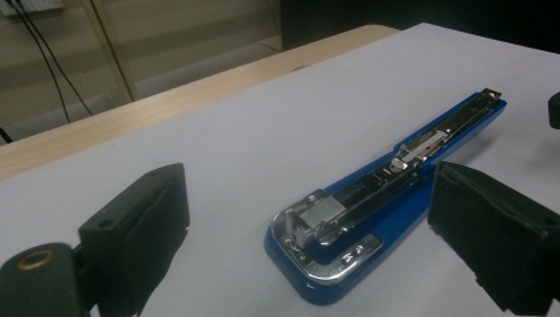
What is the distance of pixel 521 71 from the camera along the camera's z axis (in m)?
0.335

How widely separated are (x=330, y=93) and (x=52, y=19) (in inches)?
46.09

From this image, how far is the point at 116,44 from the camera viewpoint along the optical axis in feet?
3.846

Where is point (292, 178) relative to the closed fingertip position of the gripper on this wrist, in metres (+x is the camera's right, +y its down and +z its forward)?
(0.000, 0.008, 0.106)

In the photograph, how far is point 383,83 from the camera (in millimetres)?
325

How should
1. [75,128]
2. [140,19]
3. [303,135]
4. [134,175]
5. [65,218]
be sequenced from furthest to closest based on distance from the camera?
1. [140,19]
2. [75,128]
3. [303,135]
4. [134,175]
5. [65,218]

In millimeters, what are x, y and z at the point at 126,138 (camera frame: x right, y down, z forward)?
(-143, -19, 265)

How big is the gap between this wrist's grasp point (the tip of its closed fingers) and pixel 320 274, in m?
0.063

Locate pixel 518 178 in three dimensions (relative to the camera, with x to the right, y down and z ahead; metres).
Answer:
(0.177, 0.015, 0.211)

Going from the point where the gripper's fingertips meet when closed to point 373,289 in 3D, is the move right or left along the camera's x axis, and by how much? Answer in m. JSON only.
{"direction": "right", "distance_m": 0.041}

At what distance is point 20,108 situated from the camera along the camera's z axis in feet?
3.373

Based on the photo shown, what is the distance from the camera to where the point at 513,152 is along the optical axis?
0.765 ft

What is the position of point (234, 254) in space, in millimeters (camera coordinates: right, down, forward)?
(-28, 58, 174)

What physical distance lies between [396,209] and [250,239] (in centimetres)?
9.5

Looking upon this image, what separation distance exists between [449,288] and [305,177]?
113 millimetres

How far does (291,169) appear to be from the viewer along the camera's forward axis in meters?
0.228

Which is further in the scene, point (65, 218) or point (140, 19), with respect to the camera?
point (140, 19)

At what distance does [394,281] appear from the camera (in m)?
0.158

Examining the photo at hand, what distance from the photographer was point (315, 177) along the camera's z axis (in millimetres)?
220

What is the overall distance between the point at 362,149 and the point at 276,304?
143 mm

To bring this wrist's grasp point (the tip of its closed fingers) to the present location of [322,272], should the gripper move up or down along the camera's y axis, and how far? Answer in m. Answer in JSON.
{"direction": "down", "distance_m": 0.052}

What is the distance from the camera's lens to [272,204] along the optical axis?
202mm

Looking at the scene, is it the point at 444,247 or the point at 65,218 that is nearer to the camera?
the point at 444,247

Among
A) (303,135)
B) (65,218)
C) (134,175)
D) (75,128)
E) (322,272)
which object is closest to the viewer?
(322,272)

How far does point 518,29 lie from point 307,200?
0.651 meters

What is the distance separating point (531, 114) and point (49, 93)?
4.503ft
